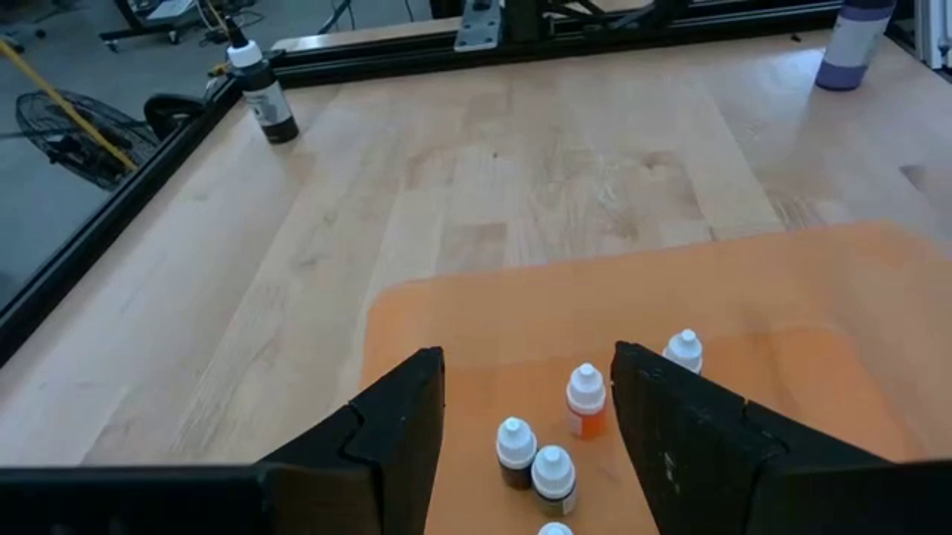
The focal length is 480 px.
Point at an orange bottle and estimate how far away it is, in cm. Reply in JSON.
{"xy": [586, 384], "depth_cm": 21.0}
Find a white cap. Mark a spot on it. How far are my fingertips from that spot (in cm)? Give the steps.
Where the fingertips would meet: pixel (524, 356), depth ≈ 11.0 cm
White cap: pixel (554, 468), depth ≈ 18.9 cm
Forward = object depth - fingertip depth = 18.9 - 11.0 = 7.9 cm
Right of the fingertips ≈ 1.9 cm
Down from the fingertips ≈ 5.8 cm
Straight-line distance = √(forward² + right² + down²) = √(7.9² + 1.9² + 5.8²) = 10.0 cm
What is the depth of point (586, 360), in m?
0.269
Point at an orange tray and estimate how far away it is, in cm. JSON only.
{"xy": [814, 305], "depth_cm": 26.8}
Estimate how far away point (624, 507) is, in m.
0.215
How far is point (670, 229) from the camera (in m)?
0.333
